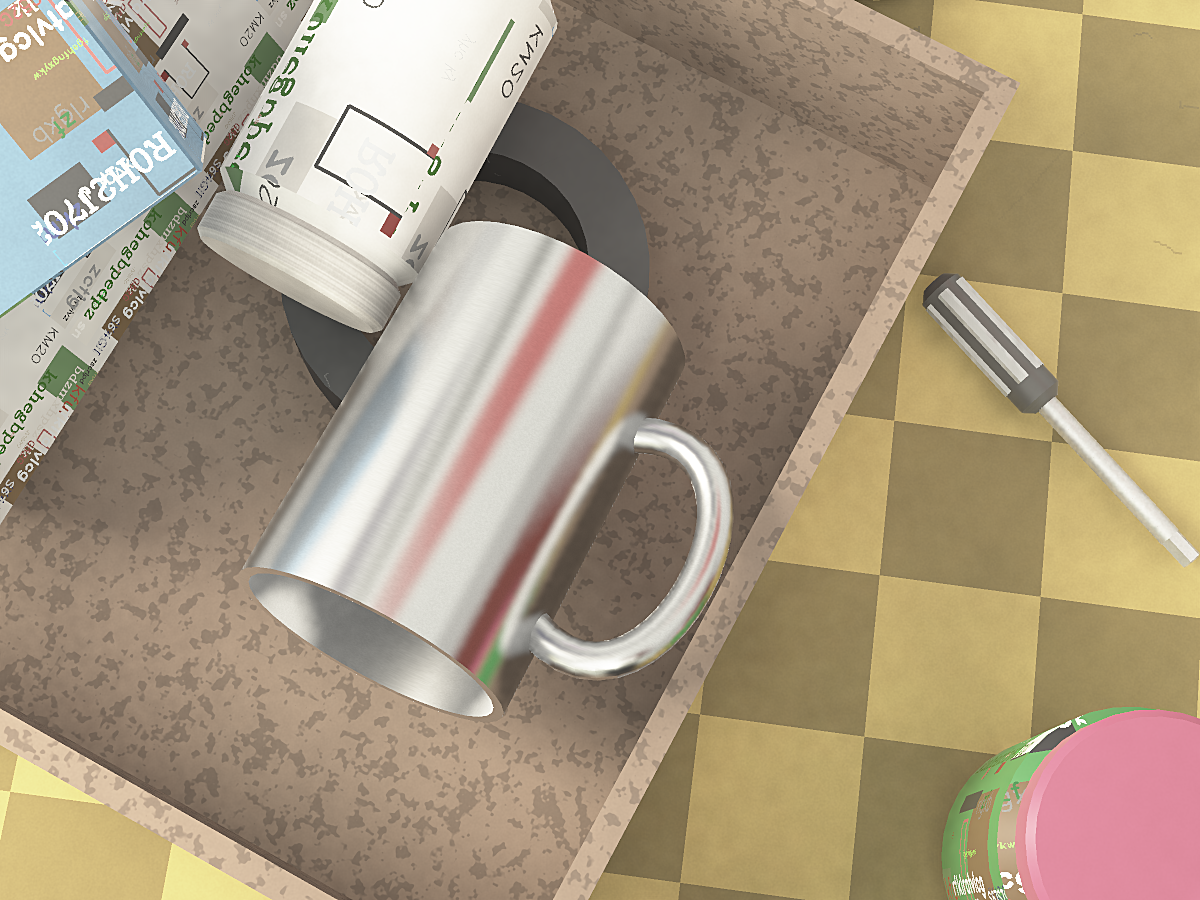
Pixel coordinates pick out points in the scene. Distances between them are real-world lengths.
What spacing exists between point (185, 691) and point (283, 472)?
0.07 m

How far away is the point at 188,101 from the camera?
21.88 inches

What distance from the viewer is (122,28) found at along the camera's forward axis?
20.15 inches

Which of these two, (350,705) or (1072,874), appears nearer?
(1072,874)

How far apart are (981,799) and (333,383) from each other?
224 millimetres

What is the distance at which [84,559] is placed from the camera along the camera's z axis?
0.58 metres

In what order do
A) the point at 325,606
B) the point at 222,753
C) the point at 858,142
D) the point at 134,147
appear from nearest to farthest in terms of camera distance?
the point at 134,147
the point at 325,606
the point at 222,753
the point at 858,142

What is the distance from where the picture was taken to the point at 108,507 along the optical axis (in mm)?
581

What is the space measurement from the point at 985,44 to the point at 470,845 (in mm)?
312

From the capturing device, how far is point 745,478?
1.930 feet

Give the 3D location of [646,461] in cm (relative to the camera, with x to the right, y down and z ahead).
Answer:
(1.4, 0.4, 58.9)

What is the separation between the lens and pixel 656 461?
58.9 cm

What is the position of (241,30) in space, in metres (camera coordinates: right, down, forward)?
(-0.107, -0.125, 0.564)

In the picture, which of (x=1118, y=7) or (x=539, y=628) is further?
(x=1118, y=7)

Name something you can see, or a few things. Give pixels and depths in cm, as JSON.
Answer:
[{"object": "jar", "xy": [370, 145], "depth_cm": 51.7}, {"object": "screwdriver", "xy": [1038, 395], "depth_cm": 58.6}]

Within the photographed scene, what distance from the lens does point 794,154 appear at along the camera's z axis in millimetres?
617

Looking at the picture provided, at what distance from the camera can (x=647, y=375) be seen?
19.93 inches

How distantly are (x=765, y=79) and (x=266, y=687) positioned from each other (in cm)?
24.7
